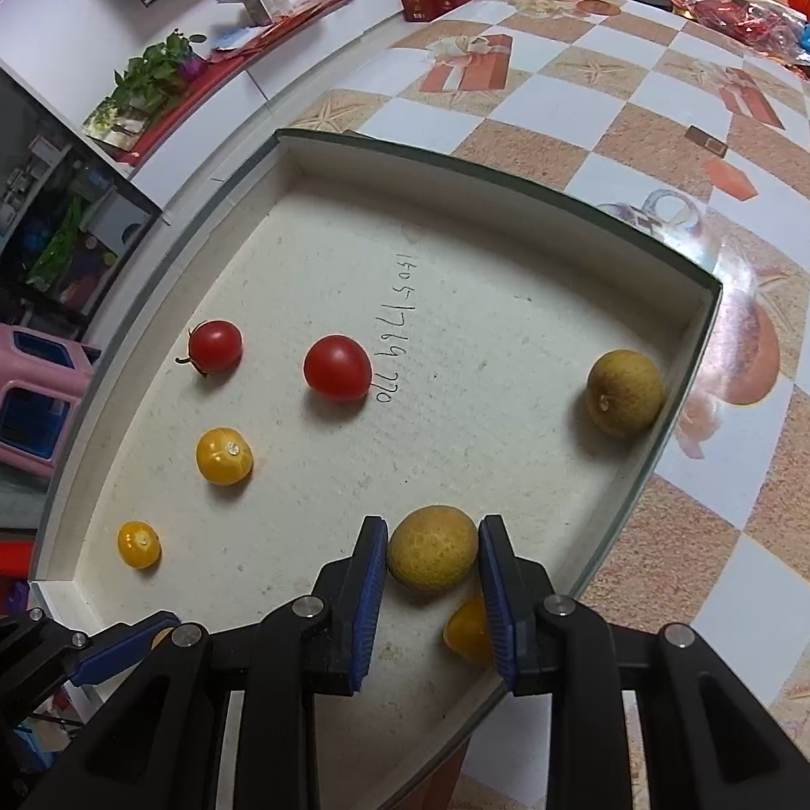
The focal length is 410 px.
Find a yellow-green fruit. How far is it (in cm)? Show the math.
Pixel: (434, 544)
Edge pixels: (432, 505), (432, 591)
Apparent span = 591 − 505 = 86 px
True span ≈ 2.5 cm
Distance = focal length × true span / apparent span = 410 × 2.5 / 86 = 11.9 cm
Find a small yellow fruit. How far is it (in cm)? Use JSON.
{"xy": [467, 628], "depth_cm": 10.9}
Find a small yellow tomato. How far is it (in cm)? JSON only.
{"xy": [225, 457], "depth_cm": 13.5}
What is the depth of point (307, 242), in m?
0.17
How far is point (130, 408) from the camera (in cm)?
17.2
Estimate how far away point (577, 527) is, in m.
0.12
